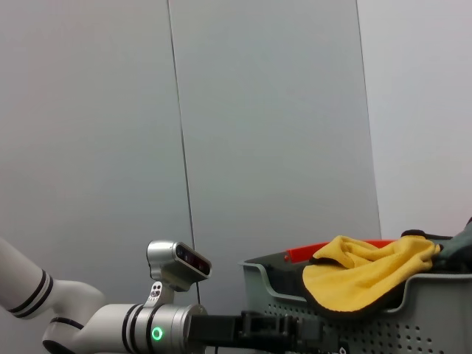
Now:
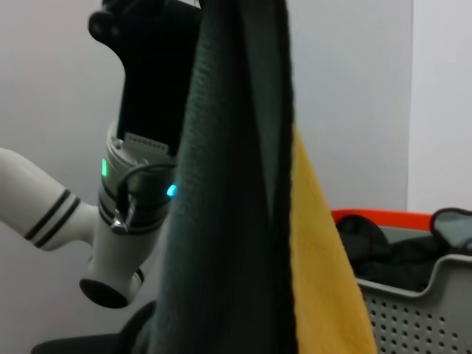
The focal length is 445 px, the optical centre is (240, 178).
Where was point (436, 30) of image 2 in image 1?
[389, 79]
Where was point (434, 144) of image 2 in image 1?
[399, 176]
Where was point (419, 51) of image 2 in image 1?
[376, 97]
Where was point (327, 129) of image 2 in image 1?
[305, 172]
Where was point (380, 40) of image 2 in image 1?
[342, 90]
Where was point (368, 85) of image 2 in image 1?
[336, 131]
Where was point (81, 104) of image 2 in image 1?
[86, 173]
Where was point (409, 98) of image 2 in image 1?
[373, 138]
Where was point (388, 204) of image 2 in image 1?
[366, 234]
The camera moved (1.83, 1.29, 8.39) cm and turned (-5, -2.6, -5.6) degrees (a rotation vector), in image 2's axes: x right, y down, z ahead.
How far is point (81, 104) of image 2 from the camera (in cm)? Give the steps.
In image 1: (86, 173)
Lens distortion: small
Corrected for the turn = (86, 173) rotated by (5, 2.6, 5.6) degrees = (110, 120)
Parallax in x = 110 - 81 = 29 px
Pixels from centre = 110 - 240 = -130 px
Depth = (focal length * move right - pixels from centre * move ahead) / parallax = (445 * 1.83 - (-130) * 8.39) / 29 = (814.35 - (-1090.7)) / 29 = 1905.05 / 29 = 65.7 cm
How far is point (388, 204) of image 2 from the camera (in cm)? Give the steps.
In image 1: (366, 234)
Lens distortion: small
Corrected for the turn = (366, 234) rotated by (5, 2.6, 5.6) degrees = (383, 208)
Parallax in x = 383 - 388 = -5 px, too small to triangulate
Depth ≈ 82.0 cm
